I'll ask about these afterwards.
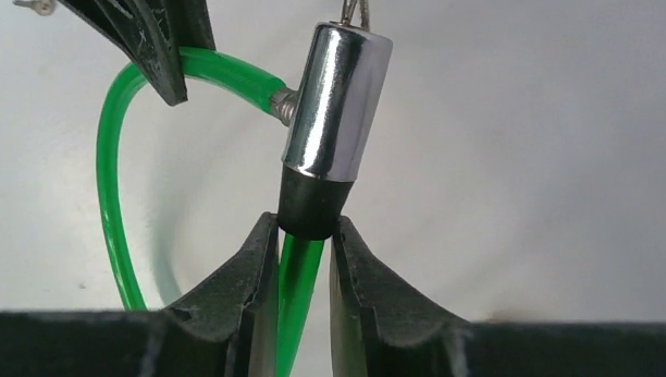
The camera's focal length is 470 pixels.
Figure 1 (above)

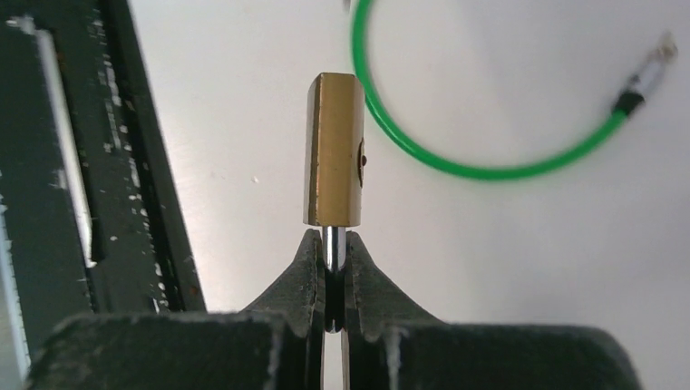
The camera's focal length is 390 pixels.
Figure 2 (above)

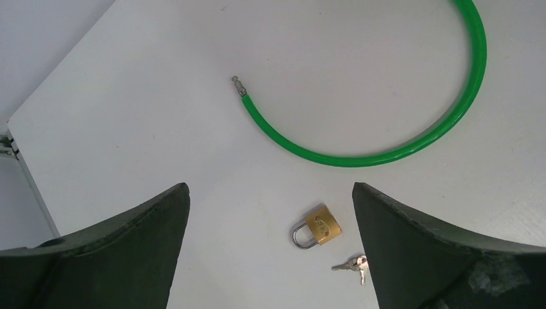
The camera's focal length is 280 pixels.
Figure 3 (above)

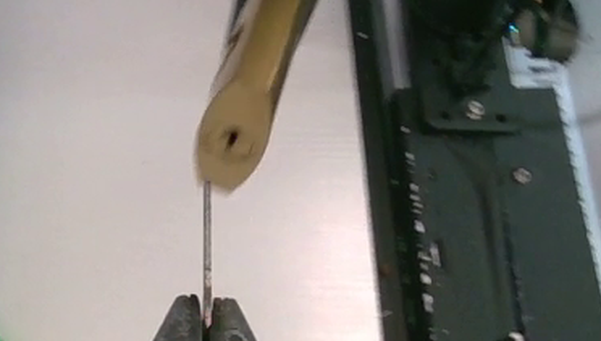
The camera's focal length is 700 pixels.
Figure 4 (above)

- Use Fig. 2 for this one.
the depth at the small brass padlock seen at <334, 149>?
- 10.1 centimeters
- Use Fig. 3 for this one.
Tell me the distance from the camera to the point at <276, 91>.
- 37.4 centimeters
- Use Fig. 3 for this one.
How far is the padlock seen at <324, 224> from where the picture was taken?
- 32.7 centimeters
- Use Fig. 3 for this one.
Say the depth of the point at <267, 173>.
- 36.5 centimeters
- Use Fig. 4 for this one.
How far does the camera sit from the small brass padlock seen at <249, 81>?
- 16.1 centimeters
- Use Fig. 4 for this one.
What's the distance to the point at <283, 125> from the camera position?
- 45.1 centimeters
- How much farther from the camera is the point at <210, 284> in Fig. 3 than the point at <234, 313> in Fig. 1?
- 29.5 centimeters
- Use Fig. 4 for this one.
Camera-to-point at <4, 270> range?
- 36.6 centimeters
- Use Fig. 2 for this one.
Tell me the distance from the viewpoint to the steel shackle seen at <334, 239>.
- 10.8 centimeters
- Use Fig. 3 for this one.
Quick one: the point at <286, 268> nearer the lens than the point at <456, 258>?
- No
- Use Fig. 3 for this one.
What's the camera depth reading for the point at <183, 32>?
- 43.0 centimeters
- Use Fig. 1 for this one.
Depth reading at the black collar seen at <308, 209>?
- 13.0 centimeters
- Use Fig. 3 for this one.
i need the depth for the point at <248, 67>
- 39.0 centimeters
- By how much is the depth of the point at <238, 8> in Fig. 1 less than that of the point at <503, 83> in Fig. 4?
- 14.5 centimeters
